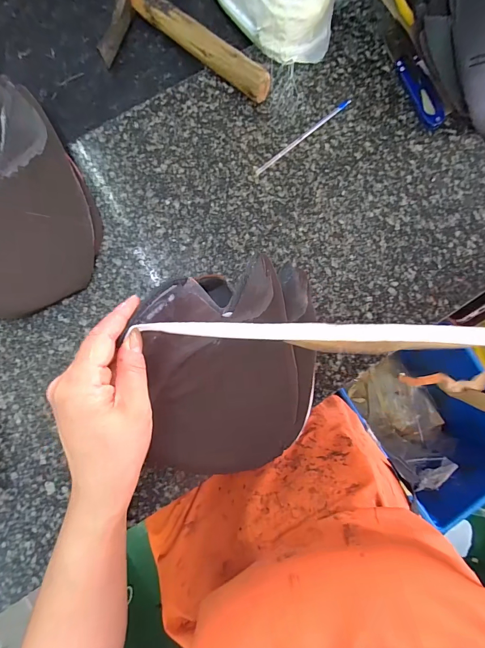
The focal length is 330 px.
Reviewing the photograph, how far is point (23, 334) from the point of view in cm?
31.1

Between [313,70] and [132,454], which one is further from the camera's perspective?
[313,70]

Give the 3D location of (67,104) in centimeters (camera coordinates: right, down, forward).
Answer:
(-18.6, -23.3, 34.9)

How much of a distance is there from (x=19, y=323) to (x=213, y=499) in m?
0.294

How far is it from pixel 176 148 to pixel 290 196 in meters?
0.125

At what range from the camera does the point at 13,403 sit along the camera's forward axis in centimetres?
30.6

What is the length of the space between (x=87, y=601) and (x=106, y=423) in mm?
136

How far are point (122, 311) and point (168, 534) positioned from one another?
0.331m

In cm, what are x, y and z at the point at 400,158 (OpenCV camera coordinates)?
(16.4, -17.3, 34.3)

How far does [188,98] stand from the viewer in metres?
0.337

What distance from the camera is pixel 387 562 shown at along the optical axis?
0.236m

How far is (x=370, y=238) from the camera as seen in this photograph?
1.102 feet

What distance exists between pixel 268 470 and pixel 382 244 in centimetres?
28.5

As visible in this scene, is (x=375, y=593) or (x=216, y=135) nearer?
(x=375, y=593)

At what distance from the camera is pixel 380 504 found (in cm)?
36.8

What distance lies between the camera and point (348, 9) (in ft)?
1.152

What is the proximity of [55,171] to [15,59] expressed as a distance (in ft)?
0.498

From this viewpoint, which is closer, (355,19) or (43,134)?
(43,134)

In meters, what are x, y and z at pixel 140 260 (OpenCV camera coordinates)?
(-0.099, -0.062, 0.322)

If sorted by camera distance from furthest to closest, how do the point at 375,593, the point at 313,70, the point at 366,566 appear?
the point at 313,70 → the point at 366,566 → the point at 375,593

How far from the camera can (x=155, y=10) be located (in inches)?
13.12

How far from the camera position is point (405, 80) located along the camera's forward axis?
0.347m

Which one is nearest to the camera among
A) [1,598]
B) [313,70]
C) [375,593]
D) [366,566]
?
[375,593]
